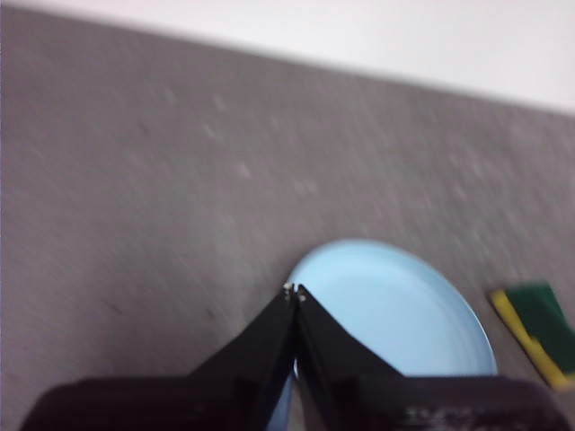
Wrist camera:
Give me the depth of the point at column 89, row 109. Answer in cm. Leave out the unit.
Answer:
46.3
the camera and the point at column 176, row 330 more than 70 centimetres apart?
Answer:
nope
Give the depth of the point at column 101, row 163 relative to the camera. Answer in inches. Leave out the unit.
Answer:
16.3
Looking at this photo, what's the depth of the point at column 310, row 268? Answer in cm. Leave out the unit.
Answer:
38.2
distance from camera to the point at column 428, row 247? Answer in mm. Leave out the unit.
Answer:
475
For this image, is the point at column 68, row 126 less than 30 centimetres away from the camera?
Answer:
nope
